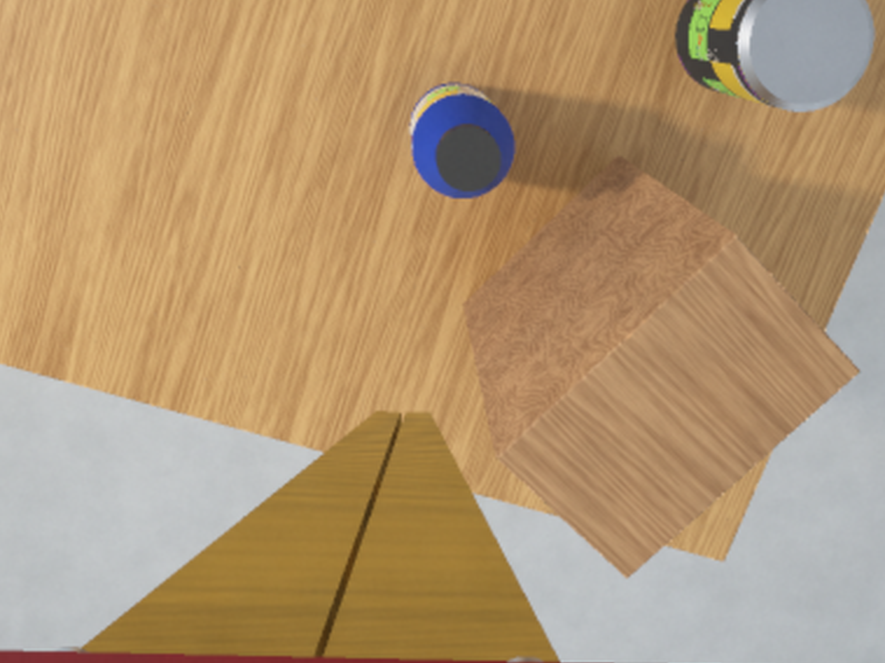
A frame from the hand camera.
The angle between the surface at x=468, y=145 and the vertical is 90°.
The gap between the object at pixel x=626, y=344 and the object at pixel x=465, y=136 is 5.4 cm.
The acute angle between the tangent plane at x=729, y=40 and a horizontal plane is 89°.
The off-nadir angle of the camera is 18°.
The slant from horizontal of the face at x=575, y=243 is 90°.
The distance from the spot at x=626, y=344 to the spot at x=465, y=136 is 13.0 cm.
